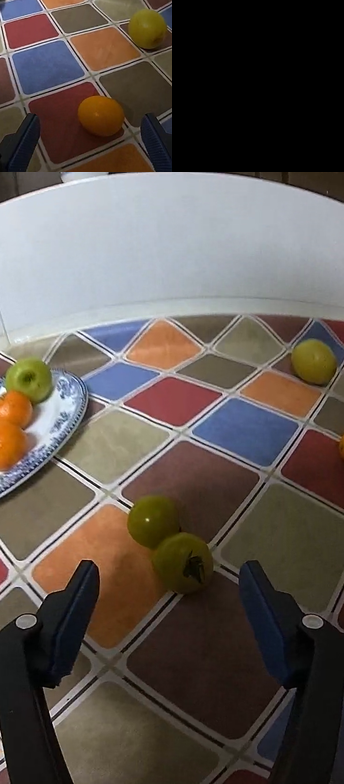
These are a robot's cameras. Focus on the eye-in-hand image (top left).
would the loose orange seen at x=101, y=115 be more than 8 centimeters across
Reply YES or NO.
NO

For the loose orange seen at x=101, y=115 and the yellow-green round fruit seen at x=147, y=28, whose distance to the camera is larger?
Out of the loose orange seen at x=101, y=115 and the yellow-green round fruit seen at x=147, y=28, the one further from the camera is the yellow-green round fruit.

